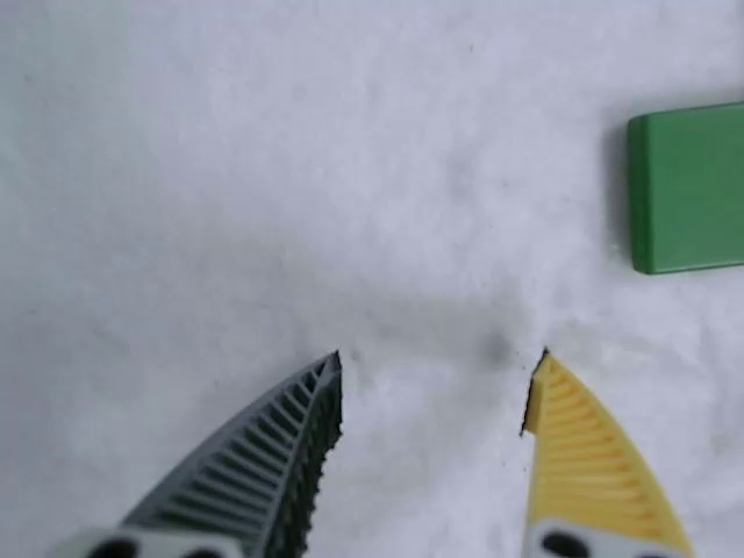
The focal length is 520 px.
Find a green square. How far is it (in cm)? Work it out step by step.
Position in the image: (686, 187)
Edge pixels: (685, 108), (685, 270)
Size in the image = 270 - 108 = 162 px
Physical size ≈ 3.5 cm
Distance from the camera = focal length · physical size / size in the image = 520 · 3.5 / 162 = 11.2 cm
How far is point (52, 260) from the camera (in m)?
0.133
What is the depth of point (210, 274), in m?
0.132
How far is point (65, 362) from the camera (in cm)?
13.8
